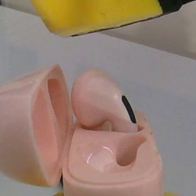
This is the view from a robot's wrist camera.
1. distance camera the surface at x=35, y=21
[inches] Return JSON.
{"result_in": 28.6}
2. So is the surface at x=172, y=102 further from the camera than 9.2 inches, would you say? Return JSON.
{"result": true}
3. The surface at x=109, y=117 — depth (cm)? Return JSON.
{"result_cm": 8.2}
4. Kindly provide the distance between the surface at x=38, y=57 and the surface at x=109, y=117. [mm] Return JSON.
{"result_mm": 508}
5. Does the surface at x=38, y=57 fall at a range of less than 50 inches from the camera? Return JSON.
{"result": true}
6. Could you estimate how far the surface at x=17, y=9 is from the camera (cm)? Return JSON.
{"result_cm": 83.7}
